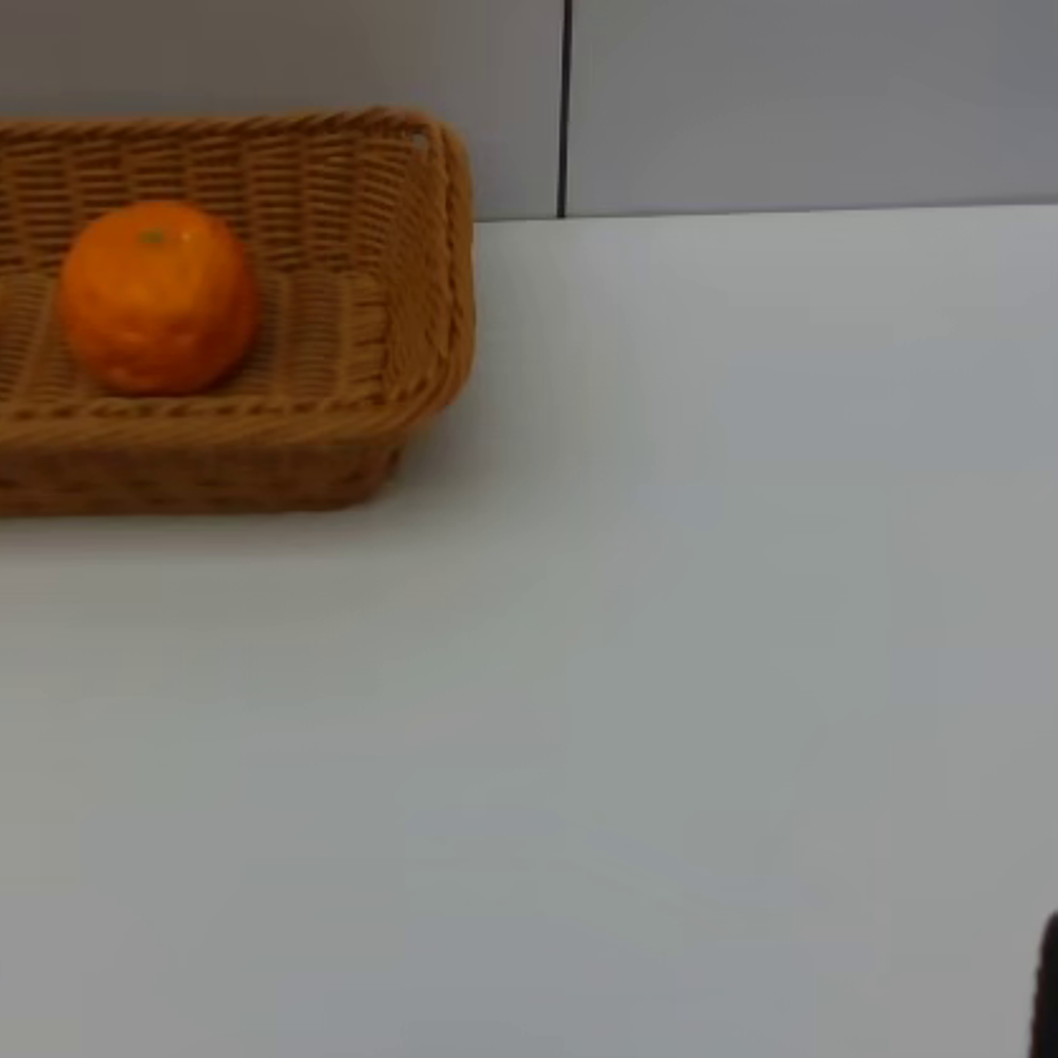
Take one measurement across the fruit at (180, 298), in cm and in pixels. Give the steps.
Actual size ≈ 7.1 cm
Edge pixels: (59, 298), (256, 298)
Size in the image = 256 − 59 = 197 px
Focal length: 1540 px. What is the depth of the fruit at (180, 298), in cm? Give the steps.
Depth = focal length × actual size / size in the image = 1540 × 7.1 / 197 = 55.5 cm
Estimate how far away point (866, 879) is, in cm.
43.7
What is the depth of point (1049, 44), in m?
0.616
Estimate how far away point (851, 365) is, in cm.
59.5
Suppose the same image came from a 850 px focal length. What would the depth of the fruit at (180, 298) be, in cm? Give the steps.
Depth = focal length × actual size / size in the image = 850 × 7.1 / 197 = 30.6 cm
